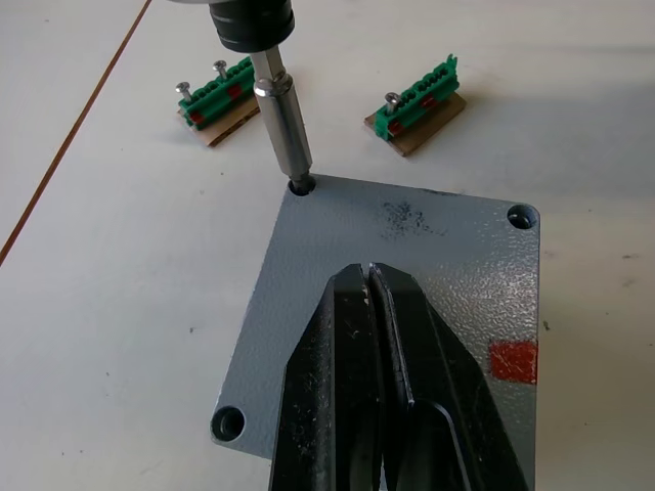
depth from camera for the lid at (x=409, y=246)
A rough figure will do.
11 cm
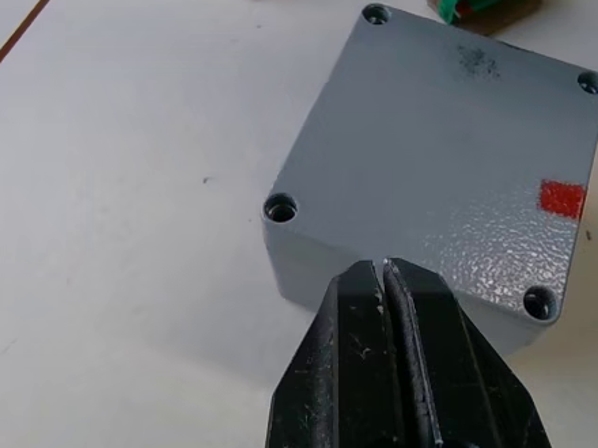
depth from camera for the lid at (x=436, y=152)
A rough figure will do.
13 cm
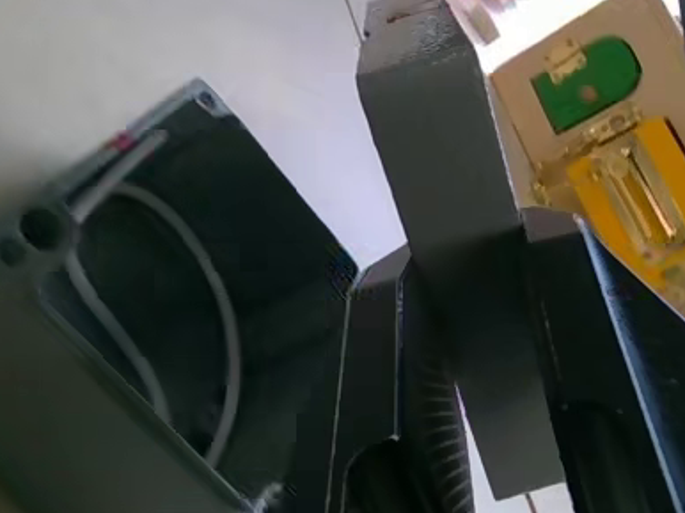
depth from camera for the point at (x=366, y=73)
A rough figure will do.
8 cm
